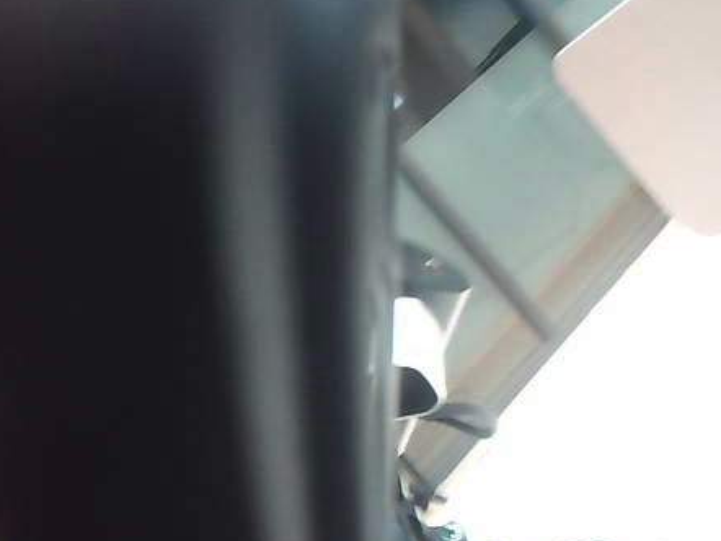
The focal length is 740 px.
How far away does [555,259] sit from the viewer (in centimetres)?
322.3

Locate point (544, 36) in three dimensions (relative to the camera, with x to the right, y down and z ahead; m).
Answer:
(0.837, -1.069, 3.308)

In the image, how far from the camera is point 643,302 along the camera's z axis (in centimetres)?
105.4

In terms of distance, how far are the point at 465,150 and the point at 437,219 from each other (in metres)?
0.34

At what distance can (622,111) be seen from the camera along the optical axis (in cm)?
88.9

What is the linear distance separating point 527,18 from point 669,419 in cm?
290.8

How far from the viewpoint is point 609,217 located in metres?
3.28

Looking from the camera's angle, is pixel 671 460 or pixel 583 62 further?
pixel 583 62

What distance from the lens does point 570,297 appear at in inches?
126.52

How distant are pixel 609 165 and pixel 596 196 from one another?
0.532 feet

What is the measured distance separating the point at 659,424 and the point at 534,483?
0.18 metres

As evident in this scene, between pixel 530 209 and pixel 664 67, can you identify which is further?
pixel 530 209

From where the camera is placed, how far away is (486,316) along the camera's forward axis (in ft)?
10.37

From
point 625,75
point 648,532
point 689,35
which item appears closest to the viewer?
point 648,532

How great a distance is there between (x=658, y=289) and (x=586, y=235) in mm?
2286

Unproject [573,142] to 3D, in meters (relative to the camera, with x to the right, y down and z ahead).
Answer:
(0.968, -0.583, 3.298)

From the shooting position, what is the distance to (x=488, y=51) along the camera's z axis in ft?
10.77

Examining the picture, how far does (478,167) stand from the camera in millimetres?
3222

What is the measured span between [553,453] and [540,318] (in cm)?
237.4

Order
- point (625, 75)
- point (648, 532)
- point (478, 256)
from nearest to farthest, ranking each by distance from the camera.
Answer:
point (648, 532)
point (625, 75)
point (478, 256)

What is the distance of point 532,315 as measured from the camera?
319.2 centimetres

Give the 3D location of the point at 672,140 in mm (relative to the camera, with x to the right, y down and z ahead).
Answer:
(377, -156, 867)

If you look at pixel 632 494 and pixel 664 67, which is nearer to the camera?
pixel 632 494
